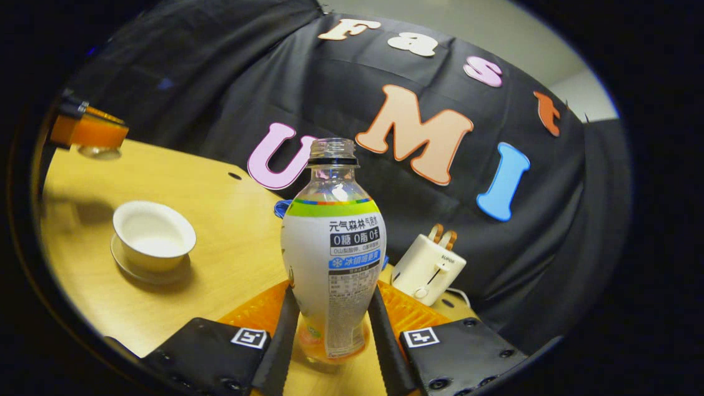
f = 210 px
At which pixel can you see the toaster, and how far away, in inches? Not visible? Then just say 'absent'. (431,265), 16.9 in
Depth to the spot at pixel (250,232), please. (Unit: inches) Around 15.2 in
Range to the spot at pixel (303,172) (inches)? Around 30.7 in
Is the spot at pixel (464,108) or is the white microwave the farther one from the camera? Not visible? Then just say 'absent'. absent
